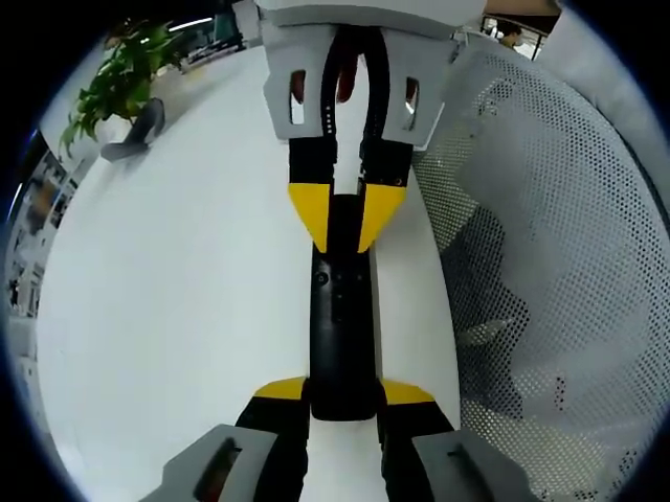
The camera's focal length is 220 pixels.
Q1. Can you tell me which is farther away, the surface at (433, 377) or the surface at (356, 183)?
A) the surface at (433, 377)
B) the surface at (356, 183)
A1. B

Q2. What depth does the camera see the white table at (168, 314) at?
A) 6.7 cm
B) 13.9 cm
A2. B

Q3. The surface at (267, 133) vs the surface at (303, 386): how much deeper into the scene is the first?
A) 56.9 cm
B) 27.3 cm
C) 118.8 cm
D) 13.1 cm
A3. D

Q4. Is the surface at (379, 182) more than 20 cm from where the picture was taken?
A) Yes
B) No
A4. B

